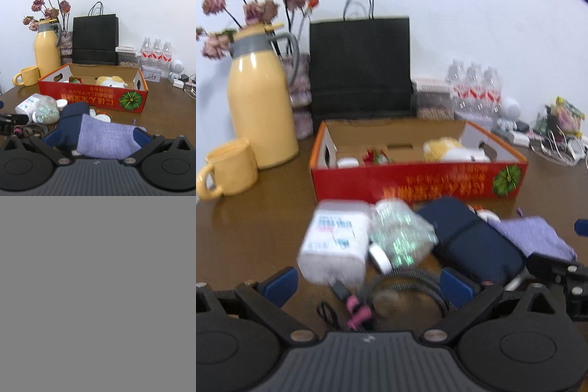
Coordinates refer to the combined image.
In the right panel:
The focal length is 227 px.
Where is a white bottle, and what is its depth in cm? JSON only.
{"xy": [335, 239], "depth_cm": 20.9}
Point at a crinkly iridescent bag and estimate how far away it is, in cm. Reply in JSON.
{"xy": [401, 233], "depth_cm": 20.5}
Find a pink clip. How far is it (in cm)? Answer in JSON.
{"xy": [358, 315], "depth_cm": 16.9}
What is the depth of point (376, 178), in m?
0.28
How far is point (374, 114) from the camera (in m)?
0.54
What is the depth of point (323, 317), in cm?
18.6
